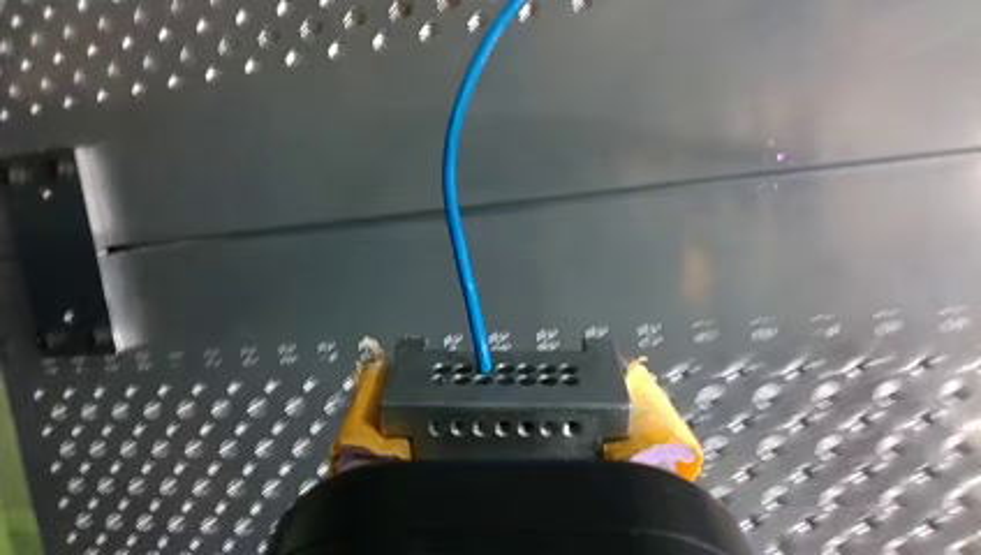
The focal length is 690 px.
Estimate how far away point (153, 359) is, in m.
0.333
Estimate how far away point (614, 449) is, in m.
0.112
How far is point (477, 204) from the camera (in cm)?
27.3
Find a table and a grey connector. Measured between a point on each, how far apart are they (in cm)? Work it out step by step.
Table: pixel (810, 461), depth: about 25.4 cm
Grey connector: pixel (505, 387), depth: about 11.6 cm
Difference across the image: about 12.2 cm
Depth difference = 25.4 - 11.6 = 13.8 cm
Total distance = sqrt(difference across the image^2 + depth difference^2) = sqrt(12.2^2 + 13.8^2) = 18.4 cm
